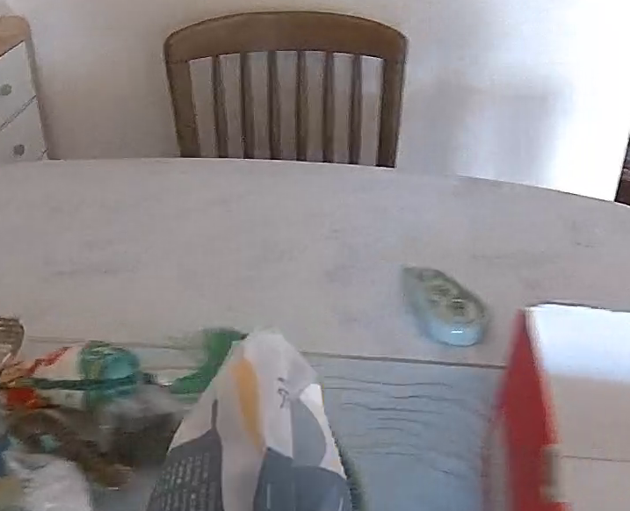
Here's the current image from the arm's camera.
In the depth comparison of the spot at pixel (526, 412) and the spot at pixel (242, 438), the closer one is the spot at pixel (242, 438).
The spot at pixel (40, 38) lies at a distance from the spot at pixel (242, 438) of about 1.39 metres.
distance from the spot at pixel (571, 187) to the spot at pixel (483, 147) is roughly 0.23 metres
